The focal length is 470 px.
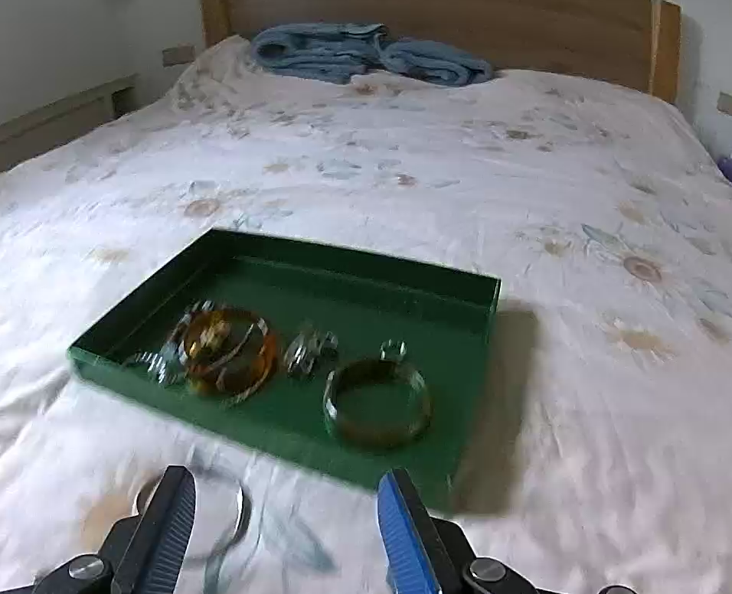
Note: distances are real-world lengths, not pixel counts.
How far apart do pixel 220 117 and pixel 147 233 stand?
2.514 ft

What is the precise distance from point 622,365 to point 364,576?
0.890 ft

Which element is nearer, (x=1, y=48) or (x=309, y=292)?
(x=309, y=292)

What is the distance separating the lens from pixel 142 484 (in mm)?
255

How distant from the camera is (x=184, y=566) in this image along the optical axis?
0.215m

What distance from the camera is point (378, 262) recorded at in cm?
44.1

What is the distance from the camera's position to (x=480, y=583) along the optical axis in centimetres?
7.1

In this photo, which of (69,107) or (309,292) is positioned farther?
(69,107)

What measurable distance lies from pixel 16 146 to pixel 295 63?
106.4 centimetres

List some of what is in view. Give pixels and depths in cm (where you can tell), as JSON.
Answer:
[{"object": "small ring", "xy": [393, 350]}, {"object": "green tray", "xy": [276, 442], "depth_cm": 27.0}, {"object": "dark bangle", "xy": [377, 404]}, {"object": "thin silver bangle", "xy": [230, 515]}, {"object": "amber bangle", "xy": [230, 347]}]

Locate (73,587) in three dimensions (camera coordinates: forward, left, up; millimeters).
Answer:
(56, 47, -48)

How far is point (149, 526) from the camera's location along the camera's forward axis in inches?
3.13

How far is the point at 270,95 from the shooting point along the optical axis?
52.30 inches

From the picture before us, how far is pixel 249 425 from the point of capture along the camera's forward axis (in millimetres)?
271

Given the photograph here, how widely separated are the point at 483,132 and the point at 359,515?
930mm

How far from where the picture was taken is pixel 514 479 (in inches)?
10.60

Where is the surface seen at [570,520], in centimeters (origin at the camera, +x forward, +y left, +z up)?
(24.2, -12.8, -12.7)

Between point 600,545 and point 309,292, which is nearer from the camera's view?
point 600,545
